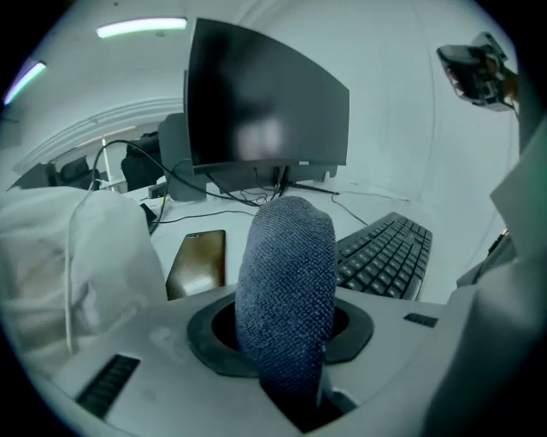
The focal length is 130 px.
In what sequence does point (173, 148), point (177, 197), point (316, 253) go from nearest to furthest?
point (316, 253) → point (173, 148) → point (177, 197)

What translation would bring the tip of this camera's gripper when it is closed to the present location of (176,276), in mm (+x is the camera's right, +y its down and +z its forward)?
(-124, 18, 14)

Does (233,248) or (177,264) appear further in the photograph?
(233,248)

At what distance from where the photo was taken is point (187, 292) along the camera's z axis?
0.110 m

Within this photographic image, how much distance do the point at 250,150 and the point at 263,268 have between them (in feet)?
0.878

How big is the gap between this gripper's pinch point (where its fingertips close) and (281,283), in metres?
0.055

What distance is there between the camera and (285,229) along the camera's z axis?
73mm

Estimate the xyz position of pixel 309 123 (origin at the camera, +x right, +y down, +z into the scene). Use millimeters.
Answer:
(107, -285, 332)

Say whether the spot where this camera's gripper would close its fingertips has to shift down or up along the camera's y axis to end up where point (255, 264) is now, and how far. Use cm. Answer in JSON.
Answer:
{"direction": "up", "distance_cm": 2.8}

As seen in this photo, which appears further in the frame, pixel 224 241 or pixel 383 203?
pixel 383 203

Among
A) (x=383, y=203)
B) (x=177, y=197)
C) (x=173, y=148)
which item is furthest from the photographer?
(x=383, y=203)

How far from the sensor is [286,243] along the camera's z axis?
6.8 cm

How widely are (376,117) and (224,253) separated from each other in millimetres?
1039

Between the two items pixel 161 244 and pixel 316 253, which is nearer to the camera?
pixel 316 253

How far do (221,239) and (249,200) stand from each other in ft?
0.643

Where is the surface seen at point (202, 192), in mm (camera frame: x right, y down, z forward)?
(-211, -73, 345)

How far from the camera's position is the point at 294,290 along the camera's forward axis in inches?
2.25

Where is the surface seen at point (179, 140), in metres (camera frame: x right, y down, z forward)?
(-0.229, -0.188, 0.244)

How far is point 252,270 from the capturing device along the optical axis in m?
0.067

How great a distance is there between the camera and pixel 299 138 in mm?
331

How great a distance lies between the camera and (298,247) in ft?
0.219

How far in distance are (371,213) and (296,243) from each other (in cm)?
37.6

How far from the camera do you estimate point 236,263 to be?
16.5cm

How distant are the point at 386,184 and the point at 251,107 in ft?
2.791

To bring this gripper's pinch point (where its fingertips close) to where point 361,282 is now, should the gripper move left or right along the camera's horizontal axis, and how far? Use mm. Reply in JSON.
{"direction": "right", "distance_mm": 86}

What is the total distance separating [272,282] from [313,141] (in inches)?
16.97

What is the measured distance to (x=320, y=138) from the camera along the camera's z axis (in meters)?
0.382
